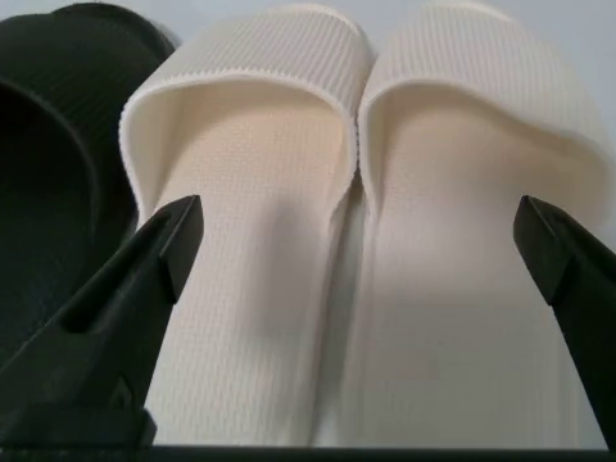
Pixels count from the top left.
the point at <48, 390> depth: 0.07 m.
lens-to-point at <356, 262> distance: 0.19 m.
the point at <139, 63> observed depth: 0.21 m.
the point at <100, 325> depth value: 0.08 m.
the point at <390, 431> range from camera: 0.16 m.
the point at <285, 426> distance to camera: 0.16 m.
